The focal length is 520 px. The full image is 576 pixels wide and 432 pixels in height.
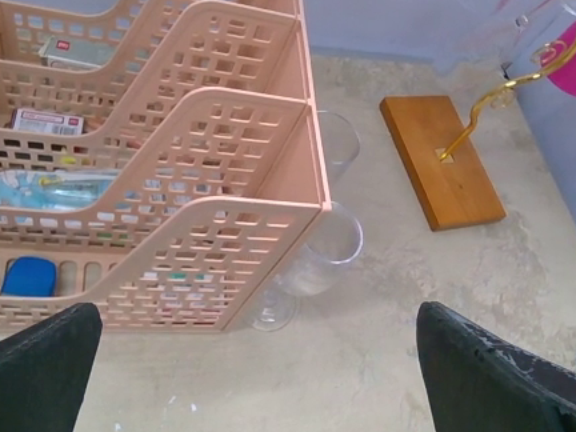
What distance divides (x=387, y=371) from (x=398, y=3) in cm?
53.3

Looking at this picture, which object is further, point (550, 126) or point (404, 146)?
point (550, 126)

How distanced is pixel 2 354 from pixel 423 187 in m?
0.655

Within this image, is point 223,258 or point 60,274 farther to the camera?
point 60,274

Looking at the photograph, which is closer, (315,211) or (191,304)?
(315,211)

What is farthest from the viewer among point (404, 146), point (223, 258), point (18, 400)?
point (404, 146)

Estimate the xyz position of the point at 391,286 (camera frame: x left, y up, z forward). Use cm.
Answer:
(-12.7, -8.6, 63.7)

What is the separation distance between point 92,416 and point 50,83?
1.095 feet

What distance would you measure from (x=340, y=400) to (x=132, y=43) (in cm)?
41.8

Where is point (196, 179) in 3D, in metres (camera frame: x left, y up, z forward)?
(0.074, 0.029, 0.419)

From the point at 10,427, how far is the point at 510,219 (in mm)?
766

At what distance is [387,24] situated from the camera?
0.813 meters

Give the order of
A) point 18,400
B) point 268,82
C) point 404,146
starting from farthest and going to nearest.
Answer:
point 404,146, point 268,82, point 18,400

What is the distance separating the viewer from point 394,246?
2.190 feet

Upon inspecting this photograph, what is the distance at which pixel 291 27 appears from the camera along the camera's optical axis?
39.2cm

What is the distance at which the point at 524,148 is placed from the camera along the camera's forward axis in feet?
2.788

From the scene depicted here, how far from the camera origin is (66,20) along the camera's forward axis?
562 millimetres

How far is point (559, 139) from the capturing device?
33.85 inches

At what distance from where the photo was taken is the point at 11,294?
1.514 ft

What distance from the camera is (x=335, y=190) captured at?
0.677m

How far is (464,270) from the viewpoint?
68.7 cm

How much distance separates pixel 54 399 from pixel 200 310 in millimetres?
356

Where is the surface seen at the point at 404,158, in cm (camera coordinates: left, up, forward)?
(-16.4, 8.1, 73.4)
